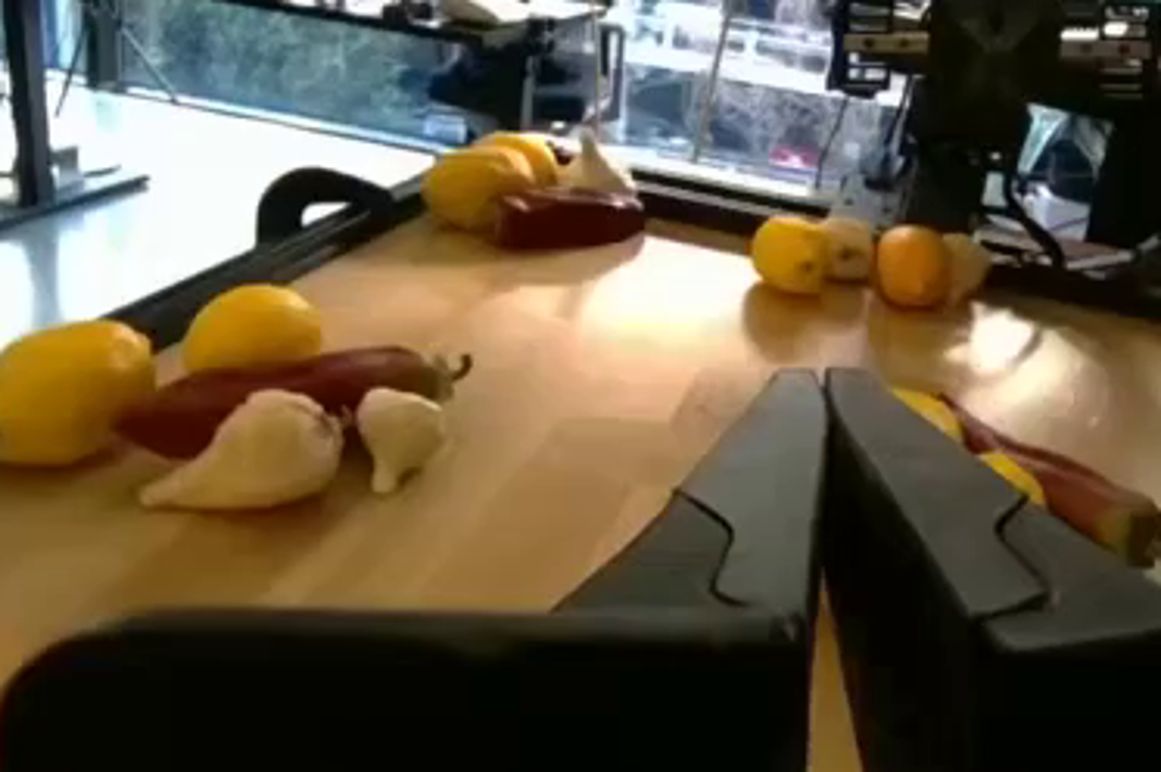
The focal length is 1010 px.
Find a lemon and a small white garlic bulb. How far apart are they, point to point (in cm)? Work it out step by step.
Lemon: at (259, 325), depth ≈ 43.8 cm
Small white garlic bulb: at (396, 418), depth ≈ 40.5 cm
Offset across the image ≈ 7.9 cm
Depth offset = 43.8 - 40.5 = 3.3 cm
Straight-line distance = √(offset across the image² + depth offset²) = √(7.9² + 3.3²) = 8.6 cm
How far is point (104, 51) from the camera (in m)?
3.693
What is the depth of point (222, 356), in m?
0.423
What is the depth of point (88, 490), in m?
0.374
